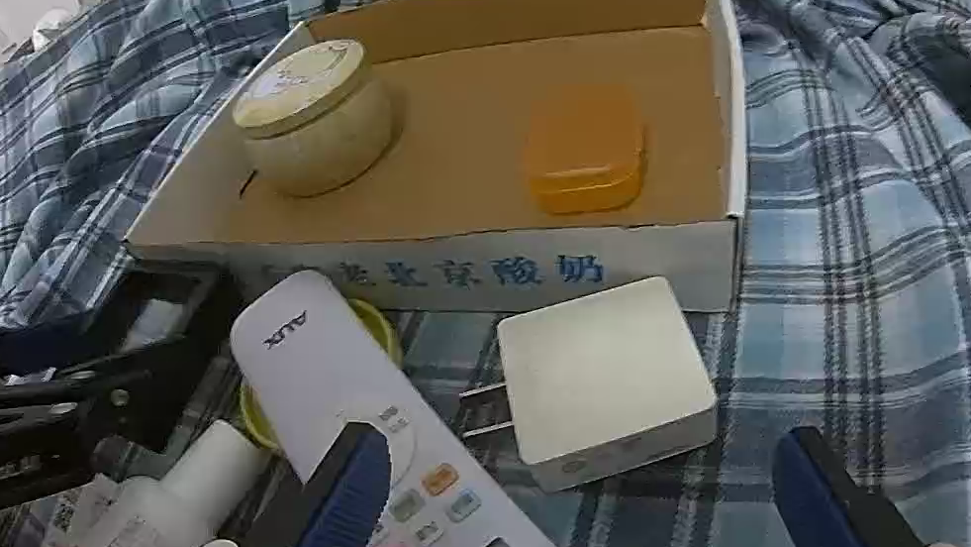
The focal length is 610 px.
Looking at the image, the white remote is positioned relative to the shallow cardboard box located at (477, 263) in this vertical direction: down.
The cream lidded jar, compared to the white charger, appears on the left side in the image.
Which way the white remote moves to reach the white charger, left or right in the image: right.
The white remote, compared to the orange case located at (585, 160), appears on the left side in the image.
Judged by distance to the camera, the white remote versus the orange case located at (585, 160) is closer.
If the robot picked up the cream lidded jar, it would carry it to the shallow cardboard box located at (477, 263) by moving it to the right in the frame.
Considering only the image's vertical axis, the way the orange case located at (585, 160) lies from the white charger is up.
